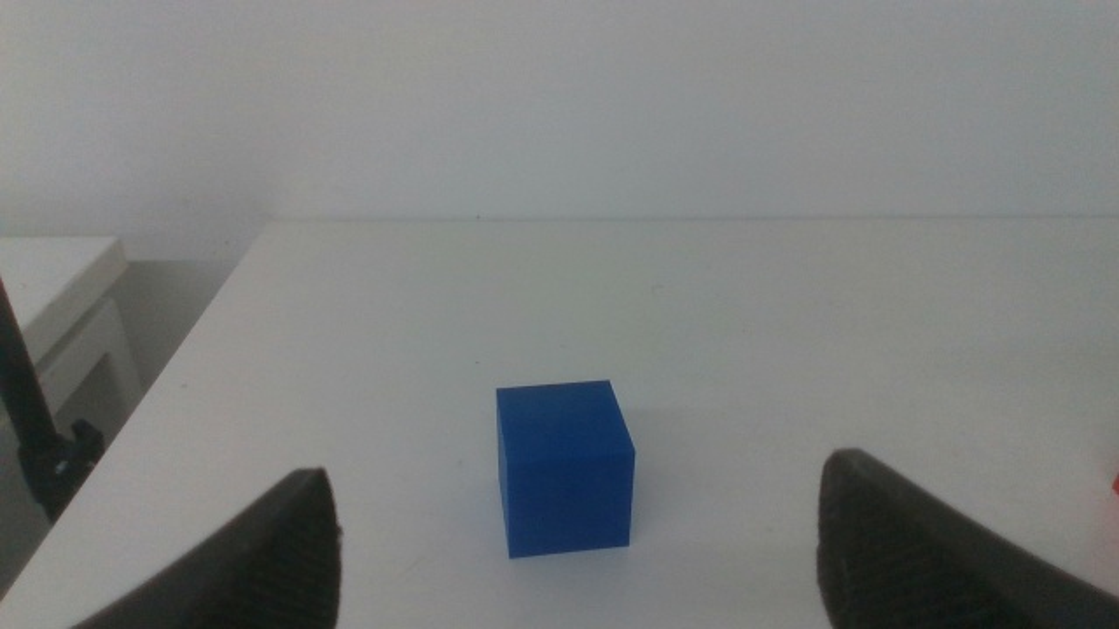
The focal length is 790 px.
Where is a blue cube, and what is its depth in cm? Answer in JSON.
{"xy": [563, 467], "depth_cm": 30.7}
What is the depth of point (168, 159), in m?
0.610
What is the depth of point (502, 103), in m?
0.594
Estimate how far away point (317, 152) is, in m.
0.610
